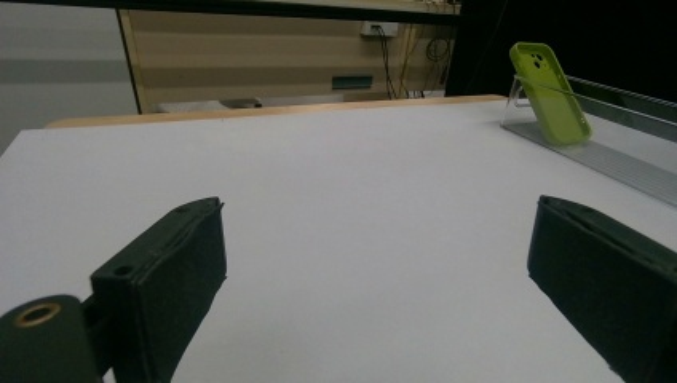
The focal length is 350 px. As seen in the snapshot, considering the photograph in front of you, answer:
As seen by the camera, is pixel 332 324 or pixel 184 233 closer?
pixel 184 233

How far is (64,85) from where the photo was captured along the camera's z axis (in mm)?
1173

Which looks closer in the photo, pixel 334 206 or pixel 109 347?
pixel 109 347

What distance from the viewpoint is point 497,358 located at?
0.174 m

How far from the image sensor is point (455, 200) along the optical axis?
1.014 ft

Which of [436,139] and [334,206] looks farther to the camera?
[436,139]

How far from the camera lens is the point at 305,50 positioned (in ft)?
4.820

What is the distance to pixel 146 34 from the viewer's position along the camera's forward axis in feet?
3.988

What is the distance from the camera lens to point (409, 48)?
5.451ft

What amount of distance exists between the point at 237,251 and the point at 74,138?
256mm

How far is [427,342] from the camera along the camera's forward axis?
7.05 inches

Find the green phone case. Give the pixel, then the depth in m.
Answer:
[551, 94], 0.429 m

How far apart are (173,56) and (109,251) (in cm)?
129.1

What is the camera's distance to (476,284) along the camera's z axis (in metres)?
0.218

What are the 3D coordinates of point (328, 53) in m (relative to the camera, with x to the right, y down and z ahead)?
(-0.042, -0.604, 1.517)

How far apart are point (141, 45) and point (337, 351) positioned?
140.4 centimetres

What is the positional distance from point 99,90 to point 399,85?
4.226 ft

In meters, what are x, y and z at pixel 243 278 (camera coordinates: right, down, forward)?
(-0.056, 0.052, 0.206)
